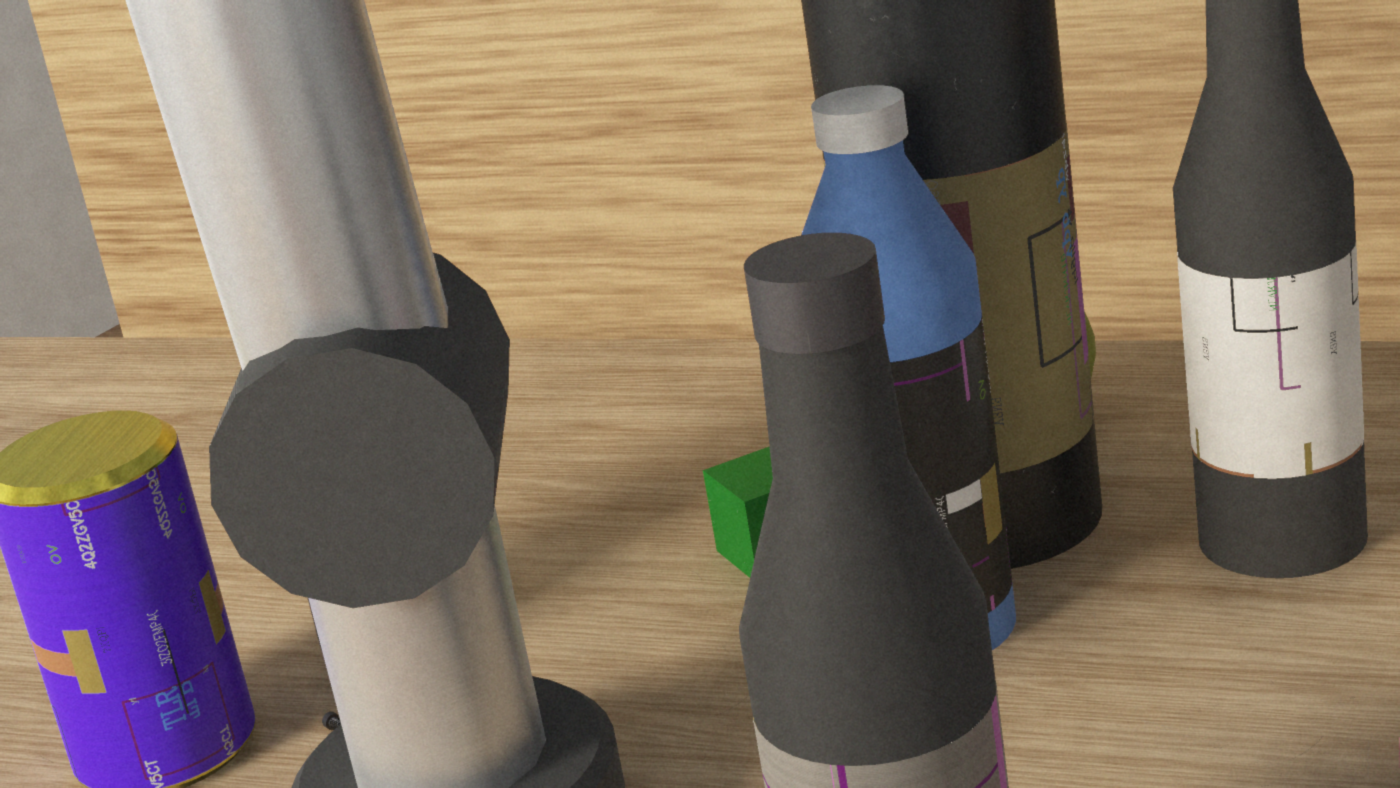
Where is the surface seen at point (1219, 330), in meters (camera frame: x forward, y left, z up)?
(0.759, -0.177, 0.022)

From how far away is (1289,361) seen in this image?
75.4 cm

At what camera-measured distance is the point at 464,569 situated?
0.65 m

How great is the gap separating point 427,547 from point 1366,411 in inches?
17.33

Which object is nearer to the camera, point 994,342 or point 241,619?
point 994,342

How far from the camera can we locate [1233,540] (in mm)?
792

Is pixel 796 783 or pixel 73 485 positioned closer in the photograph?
pixel 796 783

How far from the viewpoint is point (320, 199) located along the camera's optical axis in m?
0.60

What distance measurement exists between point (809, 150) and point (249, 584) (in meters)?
0.46

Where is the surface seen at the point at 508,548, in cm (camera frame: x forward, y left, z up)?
(90.5, 7.8, -6.3)

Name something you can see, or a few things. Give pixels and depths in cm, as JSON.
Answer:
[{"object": "can", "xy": [122, 601], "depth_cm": 74.1}]

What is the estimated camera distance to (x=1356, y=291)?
2.500 ft

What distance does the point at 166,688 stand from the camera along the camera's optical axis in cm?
75.8

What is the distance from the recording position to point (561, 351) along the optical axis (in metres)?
1.09

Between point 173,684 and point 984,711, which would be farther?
point 173,684

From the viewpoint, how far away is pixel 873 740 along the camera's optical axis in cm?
51.6

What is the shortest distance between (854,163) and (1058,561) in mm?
193

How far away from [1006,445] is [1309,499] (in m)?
0.11
